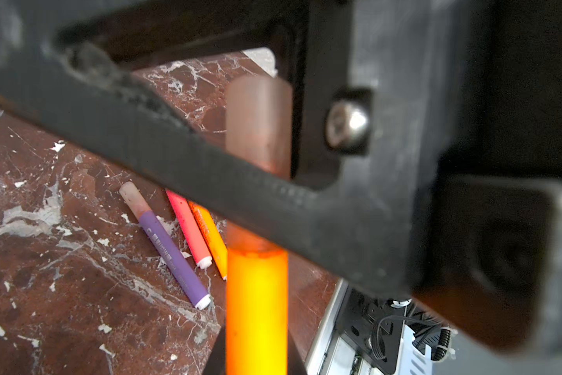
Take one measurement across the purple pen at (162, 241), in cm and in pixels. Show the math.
Actual size ≈ 13.5 cm
Edge pixels: (124, 183), (206, 306)
Size in pixels = √((206 - 124)² + (306 - 183)²) = 148 px
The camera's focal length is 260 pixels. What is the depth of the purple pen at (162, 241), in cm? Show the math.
Depth = focal length · actual size / size in pixels = 260 · 13.5 / 148 = 23.7 cm
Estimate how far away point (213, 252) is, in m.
0.257
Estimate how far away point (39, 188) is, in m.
0.235
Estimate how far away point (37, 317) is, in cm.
18.6
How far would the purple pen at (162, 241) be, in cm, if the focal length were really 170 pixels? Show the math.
Depth = focal length · actual size / size in pixels = 170 · 13.5 / 148 = 15.5 cm
